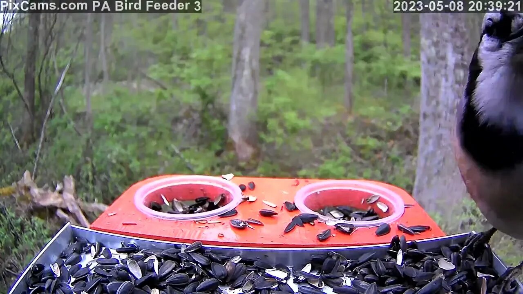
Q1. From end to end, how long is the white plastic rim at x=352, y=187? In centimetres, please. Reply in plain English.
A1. About 7.9 cm, I think.

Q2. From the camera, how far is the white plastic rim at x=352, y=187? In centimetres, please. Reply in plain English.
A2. Maybe 51.2 cm.

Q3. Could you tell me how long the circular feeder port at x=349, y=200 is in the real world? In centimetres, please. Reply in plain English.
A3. It measures roughly 8.1 cm.

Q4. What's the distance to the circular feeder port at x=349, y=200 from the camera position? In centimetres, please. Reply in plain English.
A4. I'd estimate 50.9 cm.

